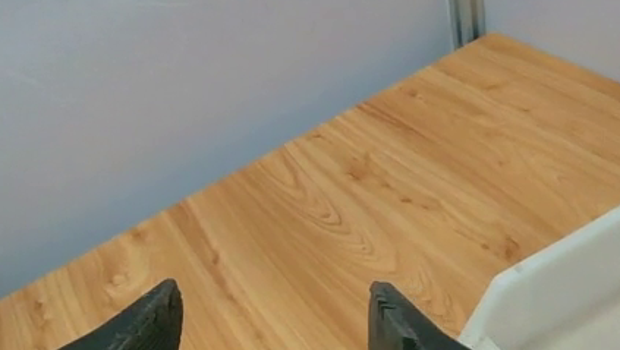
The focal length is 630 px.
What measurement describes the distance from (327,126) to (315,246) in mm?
192

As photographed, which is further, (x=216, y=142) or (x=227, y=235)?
(x=216, y=142)

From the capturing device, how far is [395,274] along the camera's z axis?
536 millimetres

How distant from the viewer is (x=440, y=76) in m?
0.76

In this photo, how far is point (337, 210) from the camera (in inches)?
24.27

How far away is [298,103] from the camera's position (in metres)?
0.76

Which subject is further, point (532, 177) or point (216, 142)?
point (216, 142)

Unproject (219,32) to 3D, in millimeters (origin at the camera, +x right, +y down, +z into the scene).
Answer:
(-96, -149, 673)

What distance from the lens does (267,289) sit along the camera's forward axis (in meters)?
0.56

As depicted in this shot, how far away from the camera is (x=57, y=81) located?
614mm

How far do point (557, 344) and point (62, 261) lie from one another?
52.3cm

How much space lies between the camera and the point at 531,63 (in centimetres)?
73.4

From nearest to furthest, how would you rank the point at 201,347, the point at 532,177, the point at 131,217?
the point at 201,347
the point at 532,177
the point at 131,217

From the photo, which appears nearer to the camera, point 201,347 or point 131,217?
point 201,347

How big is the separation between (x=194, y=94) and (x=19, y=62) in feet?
0.58

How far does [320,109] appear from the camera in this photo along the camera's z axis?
2.555ft

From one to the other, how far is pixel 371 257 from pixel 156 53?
0.30m

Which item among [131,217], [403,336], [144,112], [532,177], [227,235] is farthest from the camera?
[131,217]

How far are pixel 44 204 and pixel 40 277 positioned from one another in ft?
0.25

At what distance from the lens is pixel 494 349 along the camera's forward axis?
40.7 centimetres

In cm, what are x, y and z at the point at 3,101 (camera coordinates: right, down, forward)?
(-29.1, -6.9, 59.8)

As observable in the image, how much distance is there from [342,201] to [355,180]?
31 mm

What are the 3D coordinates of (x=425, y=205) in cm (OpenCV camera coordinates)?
(10.8, 2.9, 59.2)
